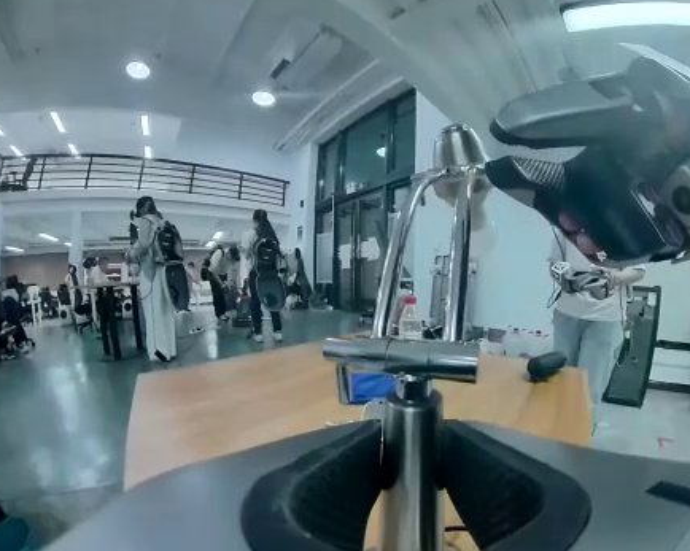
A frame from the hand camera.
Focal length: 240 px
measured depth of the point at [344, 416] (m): 0.43
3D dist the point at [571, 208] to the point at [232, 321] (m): 4.20
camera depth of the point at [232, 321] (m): 3.76
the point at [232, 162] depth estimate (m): 5.37
